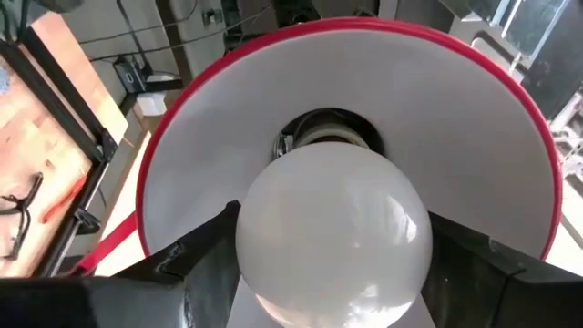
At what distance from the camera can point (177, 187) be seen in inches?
4.75

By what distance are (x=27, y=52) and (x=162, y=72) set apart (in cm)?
237.1

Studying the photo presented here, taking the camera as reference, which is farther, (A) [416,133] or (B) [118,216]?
(B) [118,216]

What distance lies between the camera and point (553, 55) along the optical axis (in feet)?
5.749

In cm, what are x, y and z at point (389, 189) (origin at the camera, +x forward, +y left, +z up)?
(8.0, -2.5, -0.7)

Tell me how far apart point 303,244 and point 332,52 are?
66 millimetres

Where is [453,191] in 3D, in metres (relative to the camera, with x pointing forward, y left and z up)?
(0.132, -0.070, -0.012)

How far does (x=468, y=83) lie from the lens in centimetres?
10.3

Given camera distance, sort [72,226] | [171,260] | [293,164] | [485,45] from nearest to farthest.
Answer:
[171,260] → [293,164] → [72,226] → [485,45]

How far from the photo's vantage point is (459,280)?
71mm

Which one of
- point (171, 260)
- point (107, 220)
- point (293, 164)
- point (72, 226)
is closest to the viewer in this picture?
point (171, 260)

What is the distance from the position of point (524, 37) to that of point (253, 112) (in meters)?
2.526

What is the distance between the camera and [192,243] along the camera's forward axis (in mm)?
72

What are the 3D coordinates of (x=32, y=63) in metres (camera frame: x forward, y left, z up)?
(0.529, 0.481, 0.185)

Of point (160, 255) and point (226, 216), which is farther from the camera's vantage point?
point (226, 216)

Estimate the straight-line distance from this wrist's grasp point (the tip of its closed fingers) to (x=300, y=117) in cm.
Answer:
4.6

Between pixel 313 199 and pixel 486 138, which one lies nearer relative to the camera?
pixel 313 199

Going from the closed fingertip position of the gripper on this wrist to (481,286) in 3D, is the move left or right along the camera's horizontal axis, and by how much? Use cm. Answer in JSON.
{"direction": "right", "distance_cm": 3.0}

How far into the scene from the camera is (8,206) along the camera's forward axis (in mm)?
469

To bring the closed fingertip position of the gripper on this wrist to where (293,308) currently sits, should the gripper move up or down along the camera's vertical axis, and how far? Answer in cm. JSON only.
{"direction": "down", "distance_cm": 1.9}

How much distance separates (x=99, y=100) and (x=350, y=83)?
31.35 inches

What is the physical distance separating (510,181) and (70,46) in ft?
2.697

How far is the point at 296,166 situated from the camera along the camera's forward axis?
0.086 meters

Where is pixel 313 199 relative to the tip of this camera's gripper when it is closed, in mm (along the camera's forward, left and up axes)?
(-29, 6, 9)

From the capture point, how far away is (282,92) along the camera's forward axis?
116 mm

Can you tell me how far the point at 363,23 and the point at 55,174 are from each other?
68.6 centimetres

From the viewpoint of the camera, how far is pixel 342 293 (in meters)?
0.075
